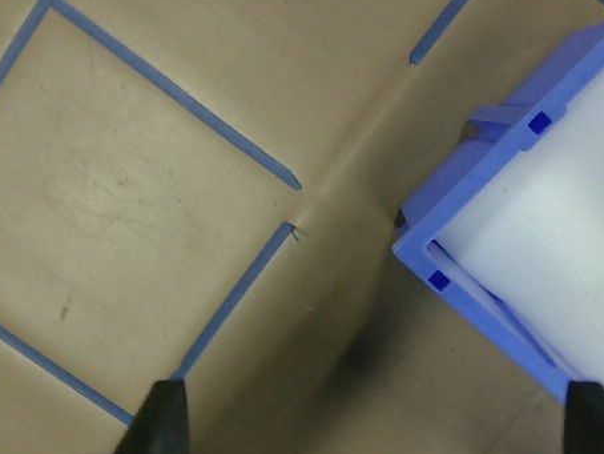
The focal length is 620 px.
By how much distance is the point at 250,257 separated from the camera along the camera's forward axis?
1.577 feet

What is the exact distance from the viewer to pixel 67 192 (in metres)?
0.479

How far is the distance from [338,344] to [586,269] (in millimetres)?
196

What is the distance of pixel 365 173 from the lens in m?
0.462

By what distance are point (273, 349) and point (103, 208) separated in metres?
0.173

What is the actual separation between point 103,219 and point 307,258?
16.2 centimetres

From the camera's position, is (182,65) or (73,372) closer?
(182,65)

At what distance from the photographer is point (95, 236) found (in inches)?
19.10

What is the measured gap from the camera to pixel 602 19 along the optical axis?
429mm

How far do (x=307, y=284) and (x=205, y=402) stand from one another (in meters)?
0.130

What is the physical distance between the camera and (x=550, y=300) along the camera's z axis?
0.466m

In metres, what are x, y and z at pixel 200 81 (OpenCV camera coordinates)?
(-0.076, -0.108, 0.456)

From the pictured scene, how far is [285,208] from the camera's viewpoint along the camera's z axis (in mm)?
471

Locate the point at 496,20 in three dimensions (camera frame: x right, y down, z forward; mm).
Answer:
(141, -149, 435)

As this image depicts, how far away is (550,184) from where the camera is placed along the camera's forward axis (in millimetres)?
446

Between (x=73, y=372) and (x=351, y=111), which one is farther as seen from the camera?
(x=73, y=372)

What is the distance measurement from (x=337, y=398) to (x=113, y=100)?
290 mm

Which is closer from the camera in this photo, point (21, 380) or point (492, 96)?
point (492, 96)

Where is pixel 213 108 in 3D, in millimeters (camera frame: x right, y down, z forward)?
(-66, -89, 460)

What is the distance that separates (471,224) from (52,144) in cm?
32.4

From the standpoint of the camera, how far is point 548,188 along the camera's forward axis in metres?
0.447
